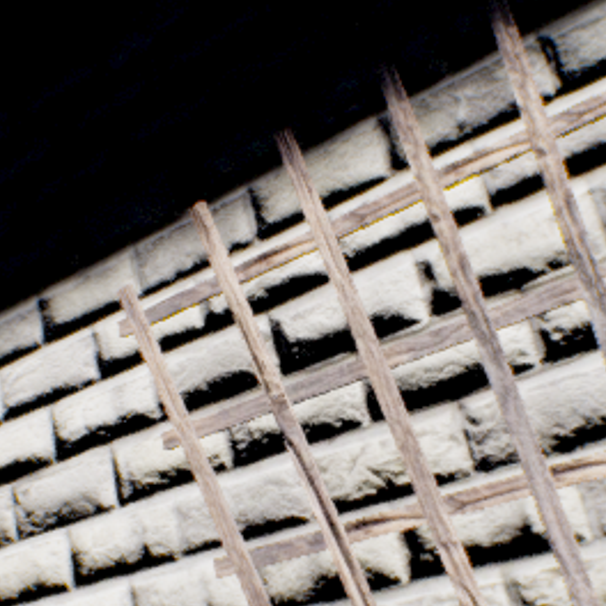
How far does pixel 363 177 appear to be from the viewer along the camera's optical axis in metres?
1.18

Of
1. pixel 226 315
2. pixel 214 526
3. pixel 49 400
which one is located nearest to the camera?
pixel 214 526

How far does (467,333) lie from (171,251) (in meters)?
0.58

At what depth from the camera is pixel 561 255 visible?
0.99 metres

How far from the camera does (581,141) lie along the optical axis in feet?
3.34

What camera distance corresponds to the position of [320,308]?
116cm

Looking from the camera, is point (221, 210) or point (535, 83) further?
point (221, 210)

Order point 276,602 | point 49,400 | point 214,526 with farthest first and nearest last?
1. point 49,400
2. point 214,526
3. point 276,602

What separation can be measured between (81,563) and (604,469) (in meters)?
0.91

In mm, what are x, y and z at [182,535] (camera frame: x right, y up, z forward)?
(-199, -390, 1184)

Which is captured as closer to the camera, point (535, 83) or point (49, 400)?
point (535, 83)

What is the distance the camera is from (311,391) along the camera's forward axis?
1110 millimetres

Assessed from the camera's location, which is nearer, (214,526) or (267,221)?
(214,526)

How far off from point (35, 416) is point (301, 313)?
605mm

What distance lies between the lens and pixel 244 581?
1074mm

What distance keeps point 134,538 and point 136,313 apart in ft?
1.28

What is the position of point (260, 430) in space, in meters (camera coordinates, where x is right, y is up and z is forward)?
(-0.07, -0.21, 1.16)

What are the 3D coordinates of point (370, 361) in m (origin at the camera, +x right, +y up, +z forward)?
(0.10, -0.09, 1.06)

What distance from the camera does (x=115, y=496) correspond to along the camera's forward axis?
4.18 feet

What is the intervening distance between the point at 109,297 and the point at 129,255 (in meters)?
0.09

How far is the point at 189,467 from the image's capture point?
3.97 ft

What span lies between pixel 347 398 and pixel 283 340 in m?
0.15

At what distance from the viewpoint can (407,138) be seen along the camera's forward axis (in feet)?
3.68
